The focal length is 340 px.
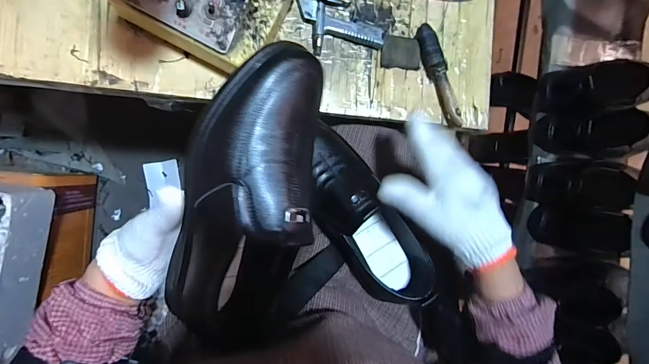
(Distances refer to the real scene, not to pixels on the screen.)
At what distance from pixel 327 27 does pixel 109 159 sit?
751mm

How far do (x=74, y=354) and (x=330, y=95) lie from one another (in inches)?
14.88

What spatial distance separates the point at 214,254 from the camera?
279mm

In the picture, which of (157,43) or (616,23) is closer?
(157,43)

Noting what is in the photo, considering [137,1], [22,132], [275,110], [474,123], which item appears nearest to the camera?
[275,110]

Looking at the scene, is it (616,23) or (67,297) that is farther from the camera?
(616,23)

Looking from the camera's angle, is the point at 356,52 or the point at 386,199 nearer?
the point at 386,199

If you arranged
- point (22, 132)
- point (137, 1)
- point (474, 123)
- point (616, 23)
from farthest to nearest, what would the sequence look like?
point (22, 132), point (616, 23), point (474, 123), point (137, 1)

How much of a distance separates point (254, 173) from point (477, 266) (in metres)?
0.237

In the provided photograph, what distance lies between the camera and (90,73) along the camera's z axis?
402 mm

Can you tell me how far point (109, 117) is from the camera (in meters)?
0.890

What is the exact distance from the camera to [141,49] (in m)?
0.413

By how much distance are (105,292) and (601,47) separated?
0.938 metres

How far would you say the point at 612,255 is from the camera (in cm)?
60.3

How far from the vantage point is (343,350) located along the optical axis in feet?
0.936

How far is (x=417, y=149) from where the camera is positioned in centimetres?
36.4

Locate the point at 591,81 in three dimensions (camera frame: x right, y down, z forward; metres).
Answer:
(0.456, -0.172, 0.574)

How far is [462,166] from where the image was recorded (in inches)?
13.91

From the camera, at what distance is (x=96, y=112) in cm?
86.4

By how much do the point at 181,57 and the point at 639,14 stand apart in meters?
0.923

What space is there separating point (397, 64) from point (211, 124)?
11.42 inches

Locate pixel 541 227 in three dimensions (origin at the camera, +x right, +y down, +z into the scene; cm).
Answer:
(42.4, 8.9, 65.6)

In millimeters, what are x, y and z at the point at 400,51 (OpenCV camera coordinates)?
(104, -178, 459)
